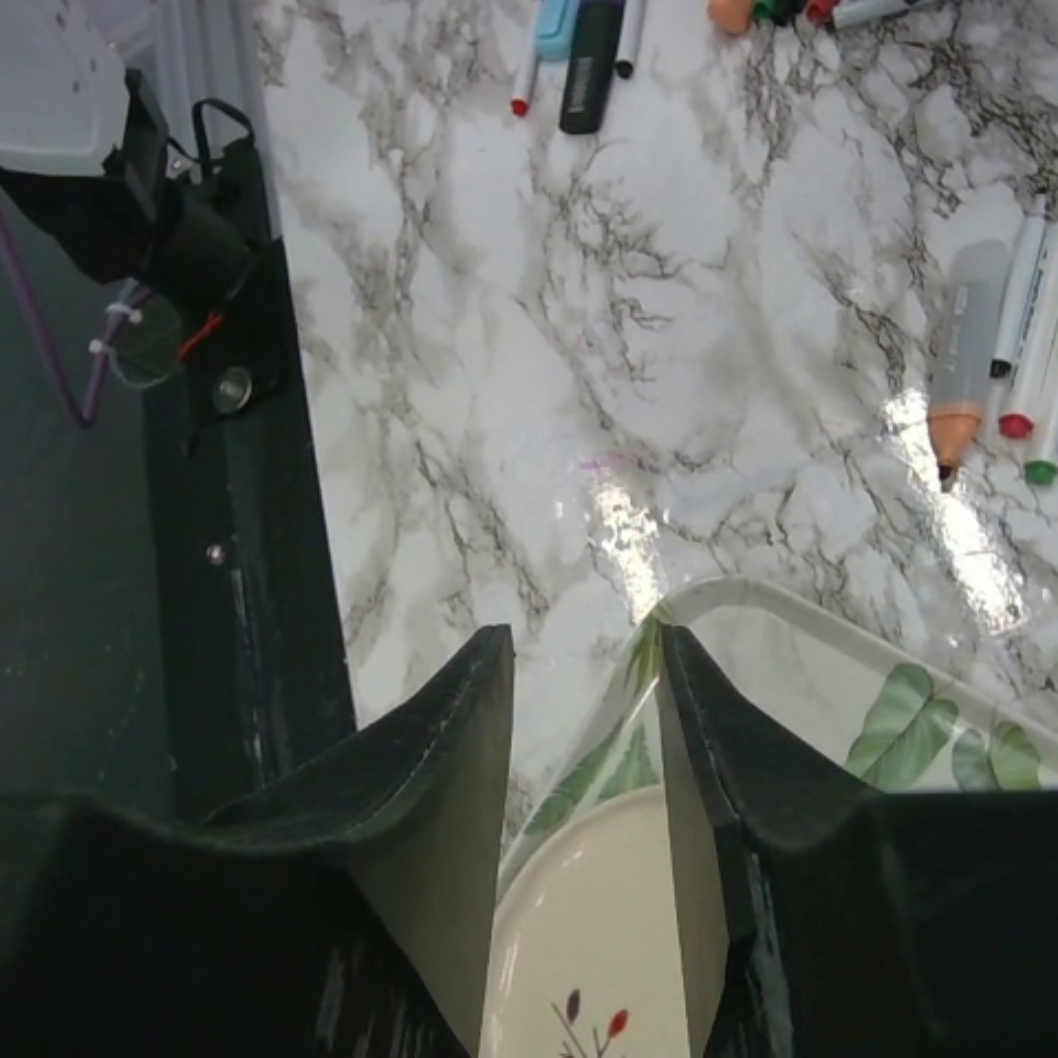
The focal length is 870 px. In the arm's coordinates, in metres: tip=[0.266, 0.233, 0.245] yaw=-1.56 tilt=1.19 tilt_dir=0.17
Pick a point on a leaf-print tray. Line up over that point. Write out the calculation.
Leaf-print tray: at (907, 726)
Spot straight below the gripper: (806, 729)
Offset right in the picture ≈ 0.040 m
Offset up in the picture ≈ 0.001 m
Picture right, in the arm's axes = (cos(yaw), sin(yaw)) = (cos(-1.56), sin(-1.56)) = (0.011, -1.000)
Picture up, in the arm's axes = (-sin(yaw), cos(yaw)) = (1.000, 0.011)
Move = offset right × picture right + offset up × picture up = 0.040 × (0.011, -1.000) + 0.001 × (1.000, 0.011) = (0.001, -0.040) m
New position = tip + move = (0.266, 0.233) + (0.001, -0.040) = (0.267, 0.193) m
Distance to move = √(0.001² + (-0.040)²) = 0.040 m
Lined up before the move (within 0.02 m)? 0.040 ≥ 0.02, so no
